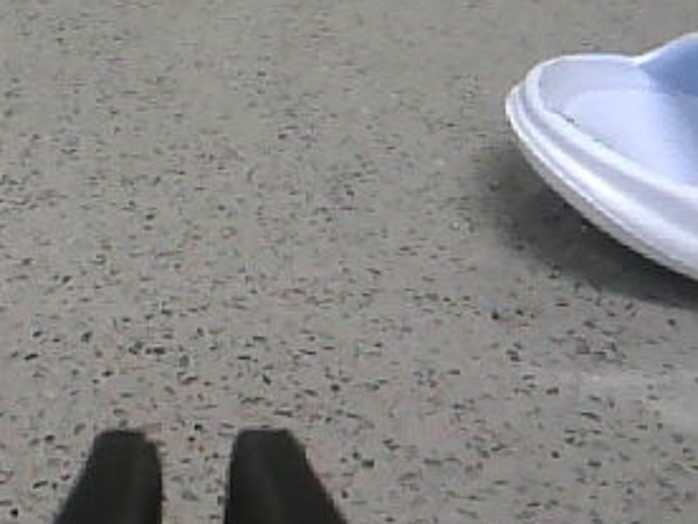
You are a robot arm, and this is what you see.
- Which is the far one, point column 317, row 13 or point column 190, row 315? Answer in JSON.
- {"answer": "point column 317, row 13"}
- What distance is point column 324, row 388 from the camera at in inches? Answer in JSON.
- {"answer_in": 9.8}
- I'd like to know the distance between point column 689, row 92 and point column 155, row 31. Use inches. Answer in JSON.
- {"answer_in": 6.6}
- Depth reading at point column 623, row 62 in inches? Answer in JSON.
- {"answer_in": 13.5}
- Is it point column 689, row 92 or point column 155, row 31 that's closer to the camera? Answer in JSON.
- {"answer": "point column 689, row 92"}
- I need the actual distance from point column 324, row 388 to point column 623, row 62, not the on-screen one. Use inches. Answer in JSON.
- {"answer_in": 5.7}
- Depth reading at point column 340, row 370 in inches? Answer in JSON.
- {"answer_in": 10.0}
